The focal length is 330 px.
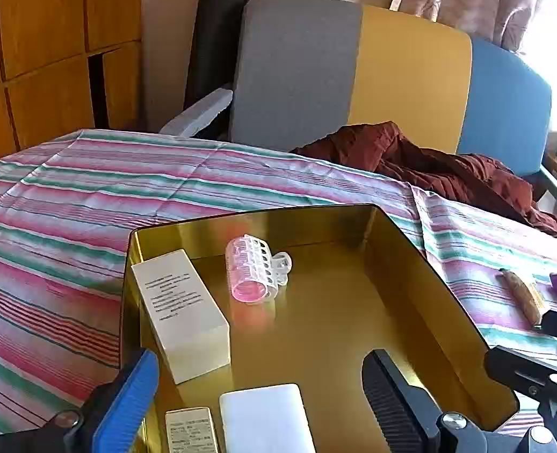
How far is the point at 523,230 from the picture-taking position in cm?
51.0

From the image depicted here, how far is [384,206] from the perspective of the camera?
48.4 cm

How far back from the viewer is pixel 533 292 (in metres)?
0.337

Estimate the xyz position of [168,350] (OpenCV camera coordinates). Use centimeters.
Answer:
(-7.5, 8.3, 20.4)

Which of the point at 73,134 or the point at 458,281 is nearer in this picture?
the point at 458,281

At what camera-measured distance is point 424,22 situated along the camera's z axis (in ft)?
2.794

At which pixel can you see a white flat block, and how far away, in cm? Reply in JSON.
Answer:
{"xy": [272, 451], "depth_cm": 17.6}

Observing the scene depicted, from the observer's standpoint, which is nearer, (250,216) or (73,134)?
(250,216)

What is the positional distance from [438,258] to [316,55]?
31.57 inches

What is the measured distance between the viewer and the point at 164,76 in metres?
1.307

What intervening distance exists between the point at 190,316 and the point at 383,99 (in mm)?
958

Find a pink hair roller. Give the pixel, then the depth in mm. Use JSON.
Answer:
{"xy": [256, 268], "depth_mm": 307}

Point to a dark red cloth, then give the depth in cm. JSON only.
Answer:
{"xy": [439, 160], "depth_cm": 65.4}

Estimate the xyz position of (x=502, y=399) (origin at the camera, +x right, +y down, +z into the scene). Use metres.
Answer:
(0.185, 0.132, 0.194)

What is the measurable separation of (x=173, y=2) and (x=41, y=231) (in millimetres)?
1210

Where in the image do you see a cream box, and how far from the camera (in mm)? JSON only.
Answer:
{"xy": [181, 314], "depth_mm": 227}

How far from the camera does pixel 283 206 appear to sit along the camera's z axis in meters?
0.457

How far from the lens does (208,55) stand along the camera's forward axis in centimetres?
104.3

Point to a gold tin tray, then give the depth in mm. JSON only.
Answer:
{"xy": [433, 285], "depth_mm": 291}

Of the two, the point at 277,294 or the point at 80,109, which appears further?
the point at 80,109

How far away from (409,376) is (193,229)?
0.254m

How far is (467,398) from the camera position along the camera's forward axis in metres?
0.233
